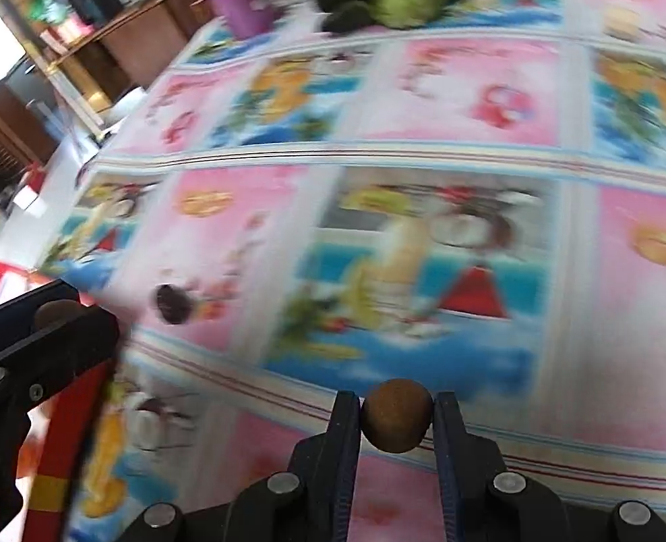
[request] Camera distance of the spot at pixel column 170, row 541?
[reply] 61 millimetres
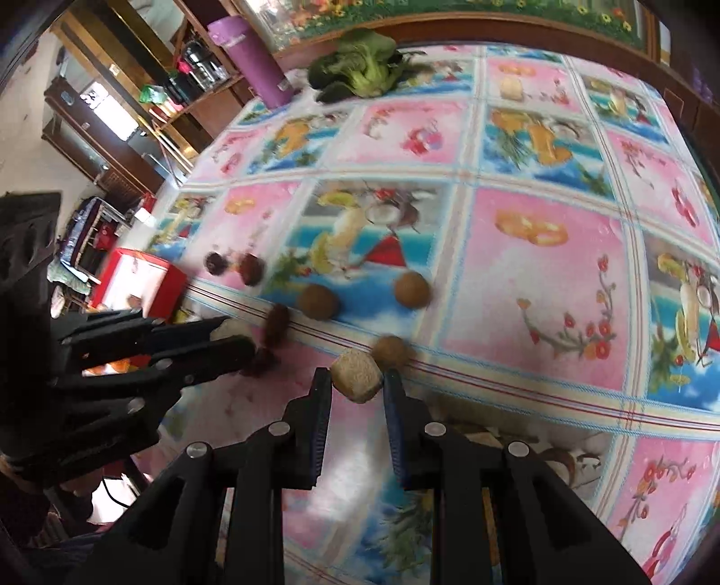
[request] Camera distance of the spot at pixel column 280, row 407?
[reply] 170 millimetres
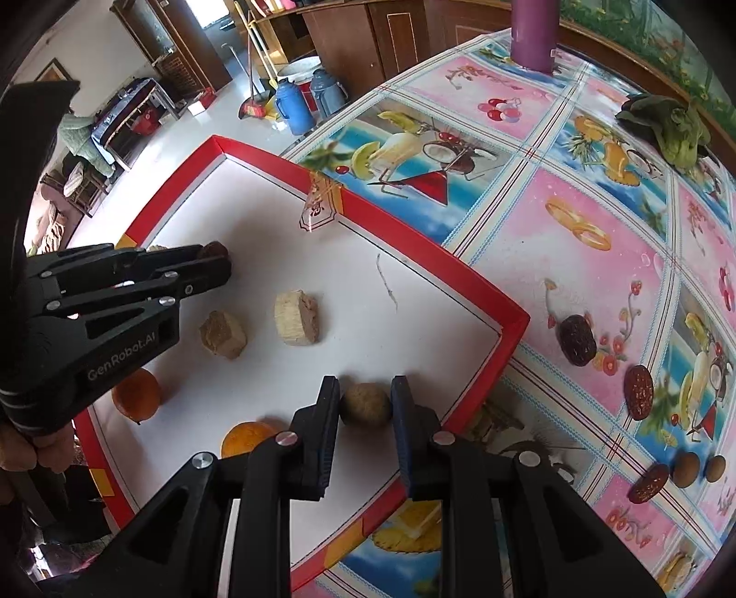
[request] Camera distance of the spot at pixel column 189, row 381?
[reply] 141 millimetres
